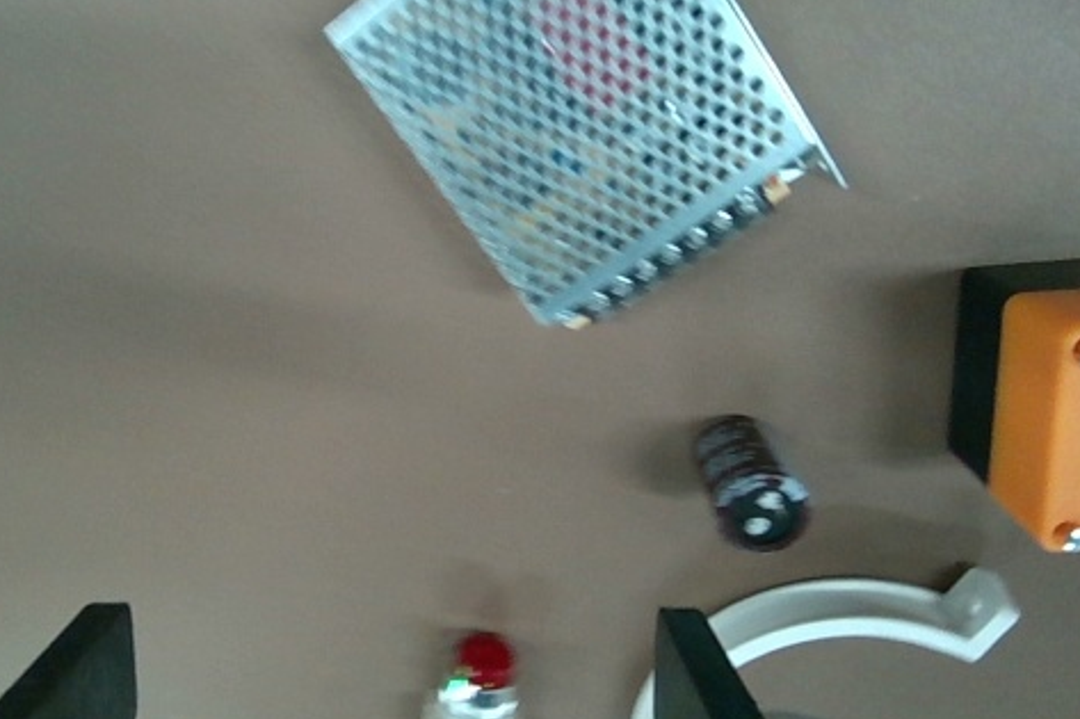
Range to the capacitor @ (x=759, y=501)? Roughly is fine. Write numbers in words.
Eleven inches.
Does the capacitor @ (x=759, y=501) fit in 2 inches of space side to side?
Yes.
Can you estimate how long the capacitor @ (x=759, y=501) is? Roughly is fine. Write numbers in words.
Two inches.
